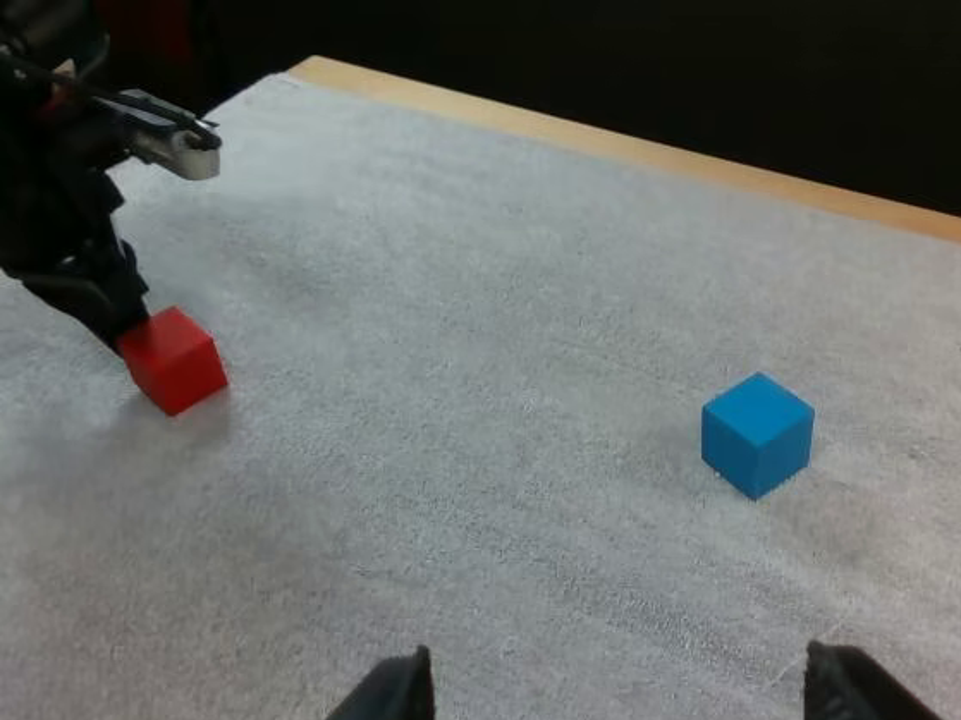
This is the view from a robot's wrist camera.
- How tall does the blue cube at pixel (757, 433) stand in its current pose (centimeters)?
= 3.8
